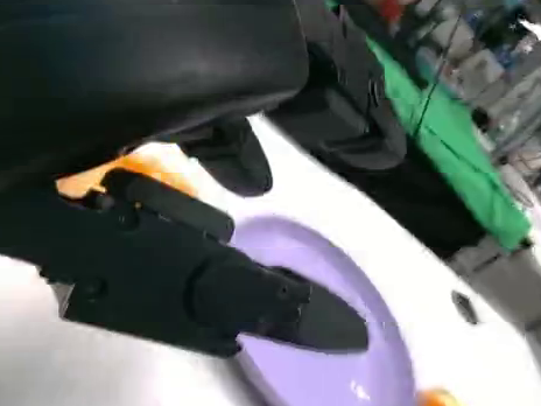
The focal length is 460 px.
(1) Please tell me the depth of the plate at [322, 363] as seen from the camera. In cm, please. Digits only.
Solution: 33.7
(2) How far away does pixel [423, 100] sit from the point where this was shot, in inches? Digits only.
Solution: 35.8
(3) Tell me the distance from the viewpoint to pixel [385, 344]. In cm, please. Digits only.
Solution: 39.8
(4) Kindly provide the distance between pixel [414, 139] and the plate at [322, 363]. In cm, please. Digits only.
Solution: 53.6
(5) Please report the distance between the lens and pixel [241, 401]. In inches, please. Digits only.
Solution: 10.8
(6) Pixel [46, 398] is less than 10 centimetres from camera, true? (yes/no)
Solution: no
